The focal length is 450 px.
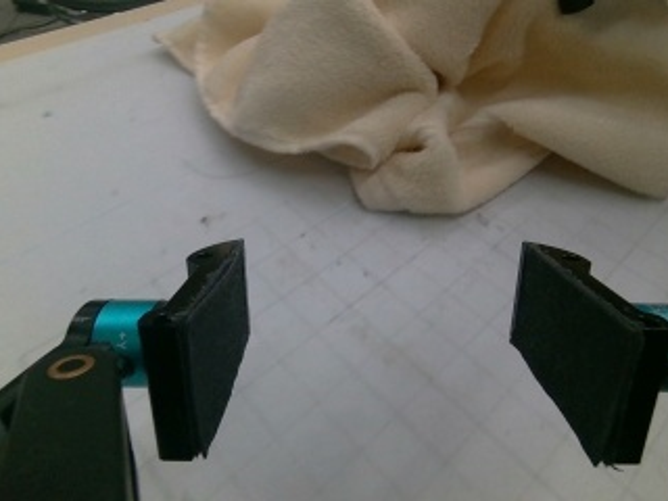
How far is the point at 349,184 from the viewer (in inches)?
10.15

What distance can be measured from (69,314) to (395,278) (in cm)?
14.6

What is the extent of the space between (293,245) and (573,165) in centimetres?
18.0

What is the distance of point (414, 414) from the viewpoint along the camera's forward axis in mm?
172

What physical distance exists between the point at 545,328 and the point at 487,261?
134 millimetres

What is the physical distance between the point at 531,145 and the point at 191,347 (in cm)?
25.5

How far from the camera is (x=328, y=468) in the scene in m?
0.16

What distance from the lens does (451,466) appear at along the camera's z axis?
16.0cm

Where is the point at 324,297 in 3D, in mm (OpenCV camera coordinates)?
(-4, 21, 207)

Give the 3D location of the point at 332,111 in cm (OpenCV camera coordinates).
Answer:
(0.0, -7.6, 24.9)

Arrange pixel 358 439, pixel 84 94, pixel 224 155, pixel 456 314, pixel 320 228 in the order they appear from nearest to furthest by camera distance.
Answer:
pixel 358 439
pixel 456 314
pixel 320 228
pixel 224 155
pixel 84 94

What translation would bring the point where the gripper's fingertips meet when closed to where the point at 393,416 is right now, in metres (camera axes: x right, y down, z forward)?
(0.012, 0.056, 0.058)

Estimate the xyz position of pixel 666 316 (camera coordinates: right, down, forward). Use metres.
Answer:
(0.058, 0.011, 0.077)

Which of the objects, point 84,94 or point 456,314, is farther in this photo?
point 84,94

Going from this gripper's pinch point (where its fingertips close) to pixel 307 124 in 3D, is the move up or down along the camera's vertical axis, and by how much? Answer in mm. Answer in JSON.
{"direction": "up", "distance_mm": 77}

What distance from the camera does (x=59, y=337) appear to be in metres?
0.19

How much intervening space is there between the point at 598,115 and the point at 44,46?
404mm

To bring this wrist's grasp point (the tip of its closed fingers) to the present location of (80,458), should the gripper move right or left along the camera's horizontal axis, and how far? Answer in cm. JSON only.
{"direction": "left", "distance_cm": 3.9}

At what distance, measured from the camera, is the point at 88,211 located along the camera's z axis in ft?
0.78

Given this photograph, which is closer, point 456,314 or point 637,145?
point 456,314

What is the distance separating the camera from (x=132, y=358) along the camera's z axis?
0.253 ft

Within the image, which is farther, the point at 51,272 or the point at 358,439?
the point at 51,272

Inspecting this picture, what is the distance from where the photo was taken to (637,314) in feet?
0.24

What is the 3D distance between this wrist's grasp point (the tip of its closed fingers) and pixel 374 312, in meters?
0.09

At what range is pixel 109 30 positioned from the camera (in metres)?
0.38

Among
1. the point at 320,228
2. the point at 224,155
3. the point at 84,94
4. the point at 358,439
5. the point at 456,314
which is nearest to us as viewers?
the point at 358,439

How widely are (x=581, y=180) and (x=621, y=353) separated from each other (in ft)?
0.74
